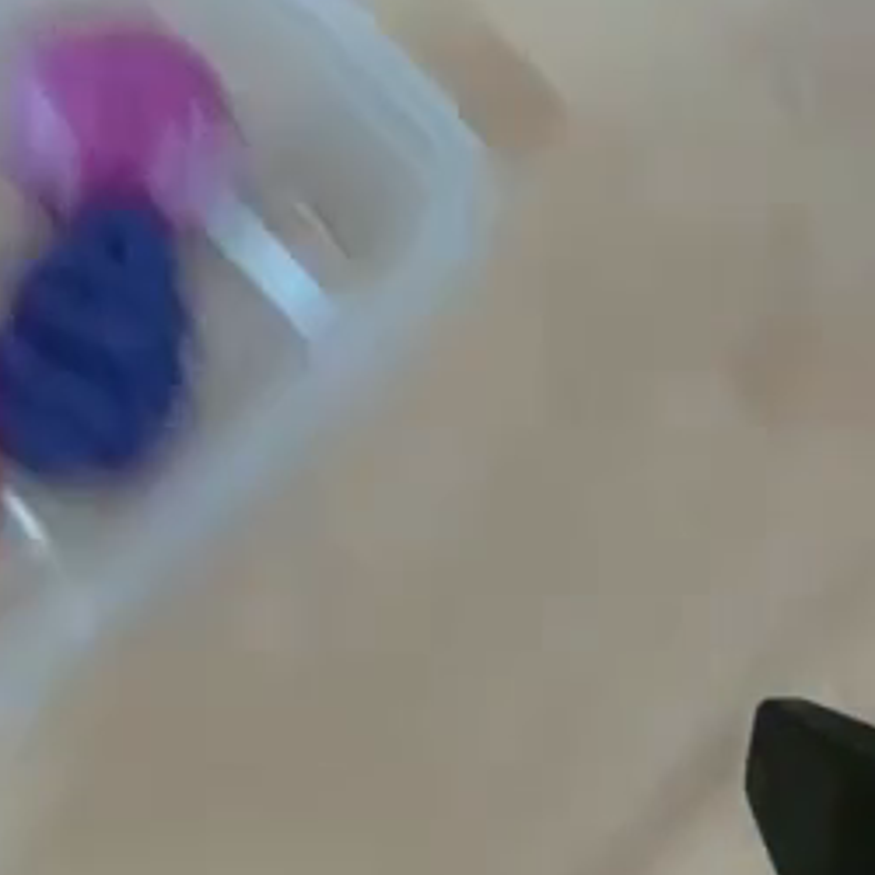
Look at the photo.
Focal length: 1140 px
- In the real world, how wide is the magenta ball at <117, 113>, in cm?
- Best guess: 4.7 centimeters.
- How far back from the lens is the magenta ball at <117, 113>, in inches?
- That's 9.2 inches.
